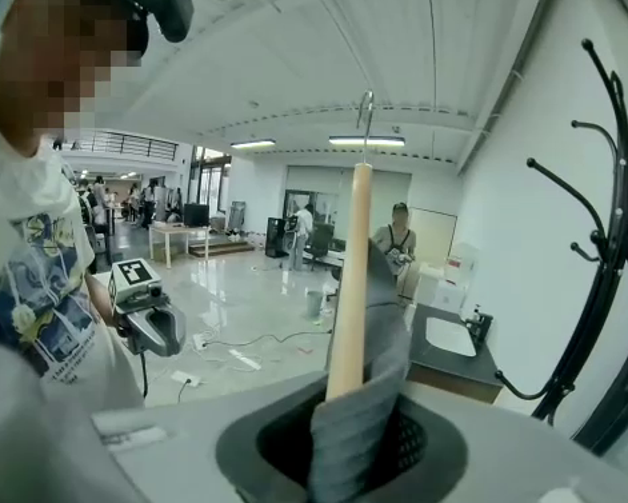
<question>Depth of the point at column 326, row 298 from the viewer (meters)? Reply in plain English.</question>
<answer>The point at column 326, row 298 is at a depth of 3.15 metres.</answer>
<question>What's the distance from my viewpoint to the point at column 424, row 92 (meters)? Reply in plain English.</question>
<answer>Relative to the camera, the point at column 424, row 92 sits at a depth of 1.77 metres.</answer>
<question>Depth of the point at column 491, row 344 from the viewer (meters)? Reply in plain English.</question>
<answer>The camera sees the point at column 491, row 344 at a depth of 0.80 metres.</answer>
